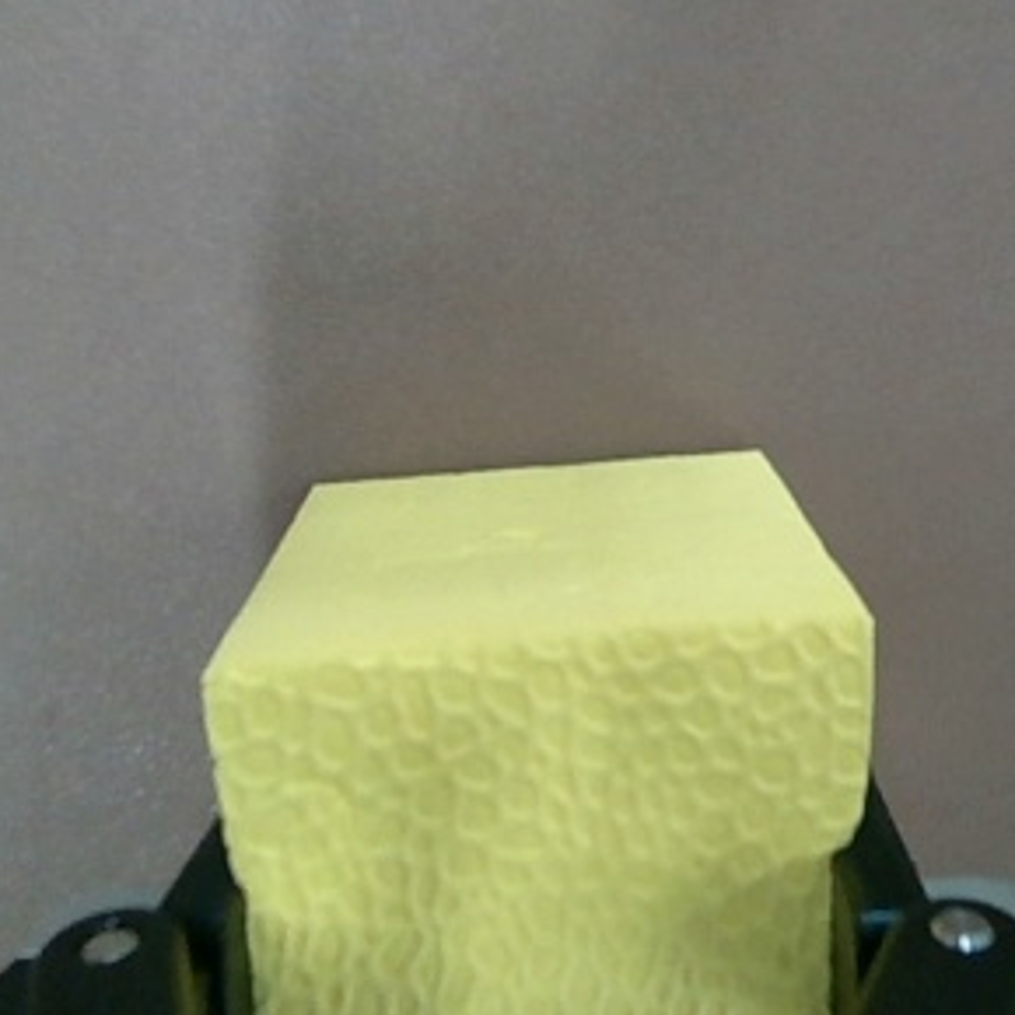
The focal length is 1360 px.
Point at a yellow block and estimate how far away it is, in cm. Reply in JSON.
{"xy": [540, 719], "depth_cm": 11.8}
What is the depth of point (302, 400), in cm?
18.1
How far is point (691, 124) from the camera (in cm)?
18.2
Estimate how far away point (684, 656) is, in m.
0.12
